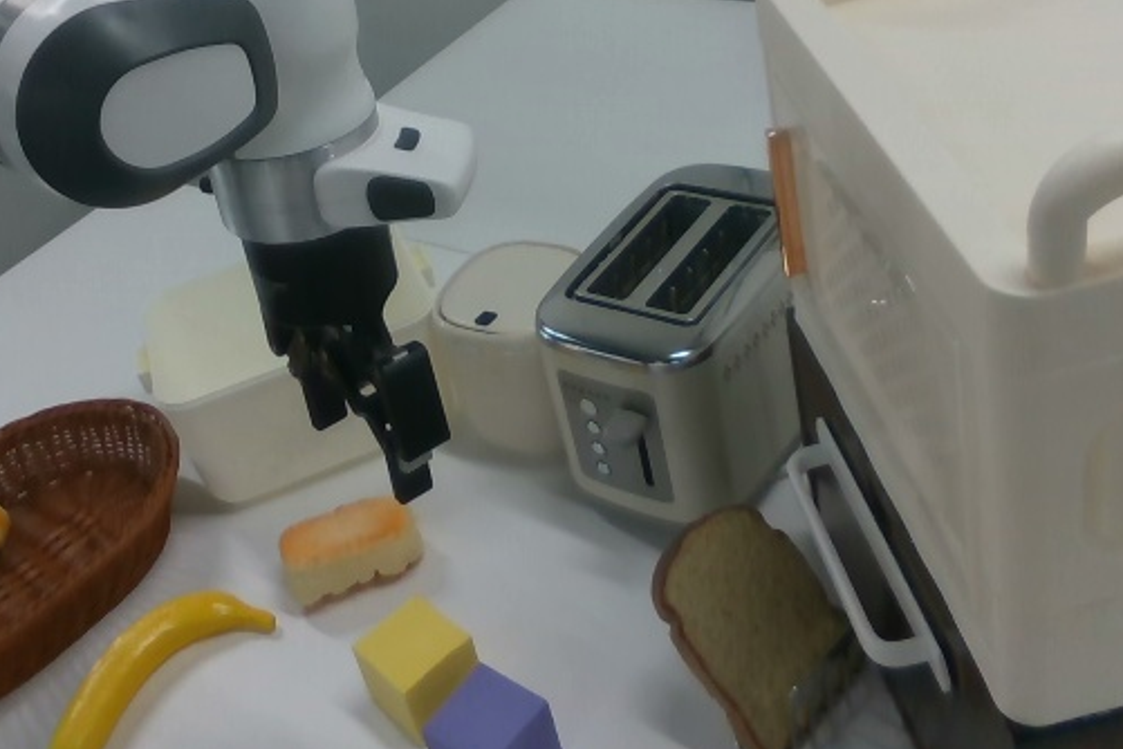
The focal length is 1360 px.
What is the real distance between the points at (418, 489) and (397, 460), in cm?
2.1
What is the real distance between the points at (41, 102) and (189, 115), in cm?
5.9
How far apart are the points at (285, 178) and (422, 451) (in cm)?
16.1
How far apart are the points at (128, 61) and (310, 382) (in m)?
0.29
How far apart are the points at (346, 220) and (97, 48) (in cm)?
15.4
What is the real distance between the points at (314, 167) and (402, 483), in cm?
19.2
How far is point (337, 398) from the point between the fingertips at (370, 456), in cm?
4.6
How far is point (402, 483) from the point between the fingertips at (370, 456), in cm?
5.3
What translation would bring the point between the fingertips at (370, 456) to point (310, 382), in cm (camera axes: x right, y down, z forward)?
-3.6, -4.1, 1.1
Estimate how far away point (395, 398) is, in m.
0.67
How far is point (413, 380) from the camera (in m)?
0.68
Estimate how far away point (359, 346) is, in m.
0.69
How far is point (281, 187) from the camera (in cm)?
63.3
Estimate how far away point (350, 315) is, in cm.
68.2
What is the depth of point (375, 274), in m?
0.68
